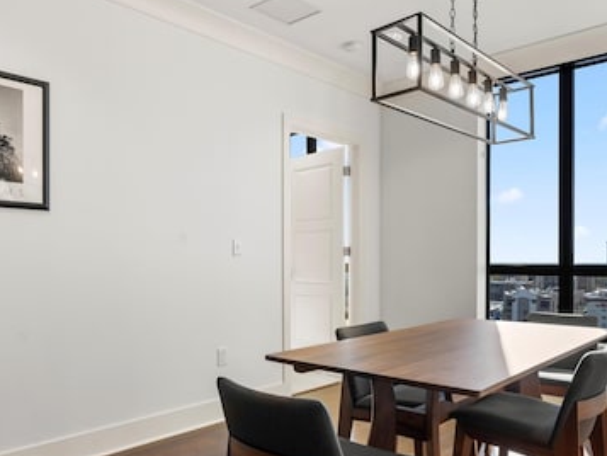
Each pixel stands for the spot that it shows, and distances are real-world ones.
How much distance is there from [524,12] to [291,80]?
5.69 ft

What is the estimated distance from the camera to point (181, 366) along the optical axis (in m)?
3.38

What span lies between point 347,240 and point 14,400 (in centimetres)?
290

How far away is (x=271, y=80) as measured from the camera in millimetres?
4055

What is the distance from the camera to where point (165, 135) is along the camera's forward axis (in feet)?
11.2

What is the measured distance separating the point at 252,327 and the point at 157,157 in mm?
1356

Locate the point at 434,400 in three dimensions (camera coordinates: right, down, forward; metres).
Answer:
(0.46, 0.60, 1.76)

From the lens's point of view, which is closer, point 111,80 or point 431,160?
point 111,80

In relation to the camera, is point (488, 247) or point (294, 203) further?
point (294, 203)

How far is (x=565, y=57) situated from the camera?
3.91m

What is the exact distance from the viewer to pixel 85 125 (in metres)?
3.04

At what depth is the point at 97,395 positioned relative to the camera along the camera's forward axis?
9.81ft

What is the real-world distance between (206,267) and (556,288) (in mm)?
2659

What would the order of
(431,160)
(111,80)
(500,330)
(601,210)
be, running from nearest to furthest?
(500,330) < (111,80) < (601,210) < (431,160)

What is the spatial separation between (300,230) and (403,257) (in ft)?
3.42

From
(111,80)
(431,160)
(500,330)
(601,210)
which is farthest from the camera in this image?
(431,160)

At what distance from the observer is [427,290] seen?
180 inches

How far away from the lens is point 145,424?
3.16 meters

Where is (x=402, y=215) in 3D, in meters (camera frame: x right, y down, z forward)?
(0.92, -0.11, 4.82)

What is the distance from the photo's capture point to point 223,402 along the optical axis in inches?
58.0

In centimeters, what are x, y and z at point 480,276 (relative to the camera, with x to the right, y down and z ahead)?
(149, 41, 430)

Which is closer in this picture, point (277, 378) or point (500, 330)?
point (500, 330)

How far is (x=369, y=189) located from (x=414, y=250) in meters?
0.70
